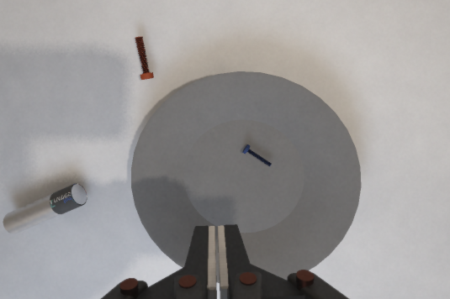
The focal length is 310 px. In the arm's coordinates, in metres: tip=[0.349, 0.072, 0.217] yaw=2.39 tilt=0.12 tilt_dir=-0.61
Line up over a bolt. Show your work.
Bolt: at (256, 155)
Where the gripper would land: (232, 156)
Offset right in the picture ≈ 0.017 m
Offset up in the picture ≈ 0.002 m
Picture right, in the arm's axes = (cos(yaw), sin(yaw)) = (cos(2.39), sin(2.39)) = (-0.731, 0.683)
Picture up, in the arm's axes = (-sin(yaw), cos(yaw)) = (-0.683, -0.731)
Move = offset right × picture right + offset up × picture up = 0.017 × (-0.731, 0.683) + 0.002 × (-0.683, -0.731) = (-0.014, 0.010) m
Goal = tip + move = (0.349, 0.072) + (-0.014, 0.010) = (0.335, 0.082) m
Length of the move = √((-0.014)² + 0.010²) = 0.017 m
Lined up before the move (within 0.02 m)? 0.017 < 0.02, so yes
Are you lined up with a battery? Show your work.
Battery: at (45, 208)
Where the gripper would land: (232, 156)
Offset right in the picture ≈ -0.143 m
Offset up in the picture ≈ -0.037 m
Picture right, in the arm's axes = (cos(yaw), sin(yaw)) = (cos(2.39), sin(2.39)) = (-0.731, 0.683)
Picture up, in the arm's axes = (-sin(yaw), cos(yaw)) = (-0.683, -0.731)
Move = offset right × picture right + offset up × picture up = -0.143 × (-0.731, 0.683) + (-0.037) × (-0.683, -0.731) = (0.130, -0.071) m
Goal = tip + move = (0.349, 0.072) + (0.130, -0.071) = (0.479, 0.001) m
Length of the move = √(0.130² + (-0.071)²) = 0.148 m
Lined up (within 0.02 m)? 0.148 ≥ 0.02, so no
